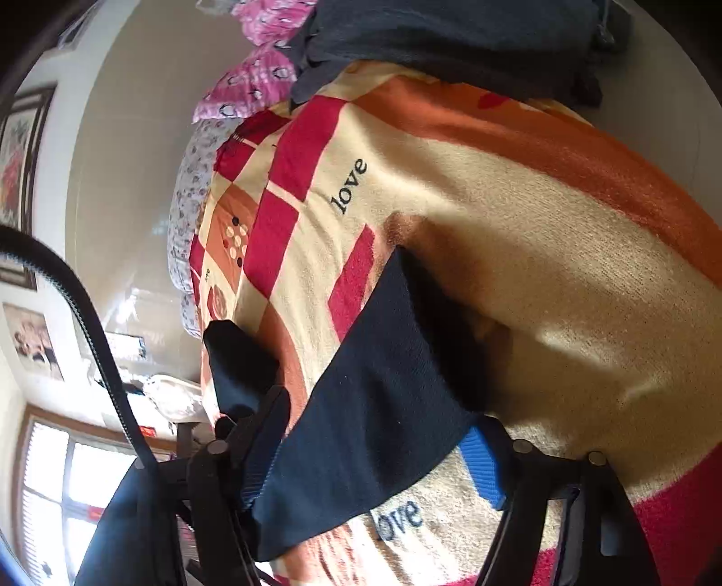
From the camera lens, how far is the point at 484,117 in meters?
0.132

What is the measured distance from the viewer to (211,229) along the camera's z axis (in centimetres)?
78.4

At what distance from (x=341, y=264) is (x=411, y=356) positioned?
0.132m

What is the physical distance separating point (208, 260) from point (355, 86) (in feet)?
2.652

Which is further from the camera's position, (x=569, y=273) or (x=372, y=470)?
(x=372, y=470)

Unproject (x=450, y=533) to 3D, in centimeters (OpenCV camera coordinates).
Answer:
(4.2, 10.4, 10.2)

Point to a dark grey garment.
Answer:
(451, 36)

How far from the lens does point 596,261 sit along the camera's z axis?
7.0 centimetres

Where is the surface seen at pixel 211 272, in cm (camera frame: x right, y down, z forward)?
(-51.3, -16.4, 83.7)

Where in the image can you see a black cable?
(90, 325)

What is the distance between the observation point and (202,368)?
3.037 ft

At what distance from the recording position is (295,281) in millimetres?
304

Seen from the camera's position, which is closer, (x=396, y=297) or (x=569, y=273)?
(x=569, y=273)

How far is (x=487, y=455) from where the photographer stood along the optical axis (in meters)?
0.075

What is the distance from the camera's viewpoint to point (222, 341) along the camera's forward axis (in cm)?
34.7

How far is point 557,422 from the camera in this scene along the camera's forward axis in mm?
76

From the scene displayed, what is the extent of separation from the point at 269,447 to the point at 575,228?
5.46 inches

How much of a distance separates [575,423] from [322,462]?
19.3 cm

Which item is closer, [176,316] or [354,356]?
[354,356]

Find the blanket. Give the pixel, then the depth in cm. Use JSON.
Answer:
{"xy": [564, 293], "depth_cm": 8.1}
